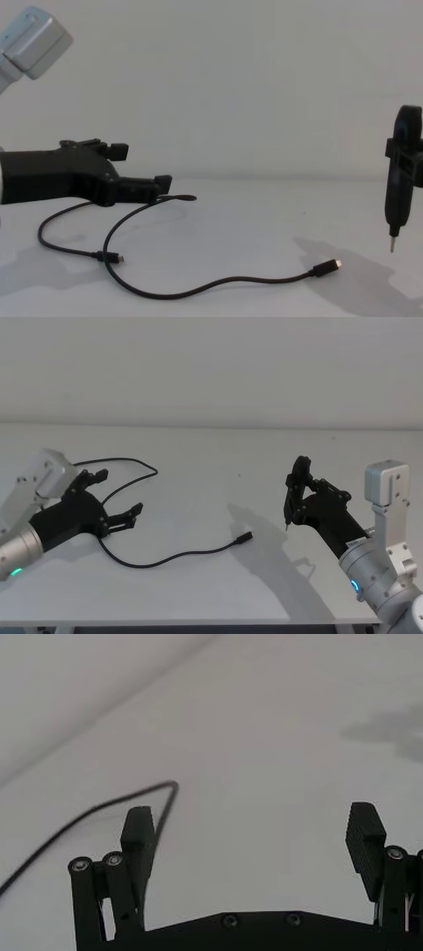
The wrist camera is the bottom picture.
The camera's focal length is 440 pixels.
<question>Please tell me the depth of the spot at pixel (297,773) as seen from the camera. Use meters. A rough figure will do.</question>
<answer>0.41 meters</answer>
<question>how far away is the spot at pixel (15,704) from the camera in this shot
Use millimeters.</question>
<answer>455 millimeters</answer>
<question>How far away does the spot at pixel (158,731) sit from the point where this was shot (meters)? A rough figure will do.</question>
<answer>0.50 meters</answer>
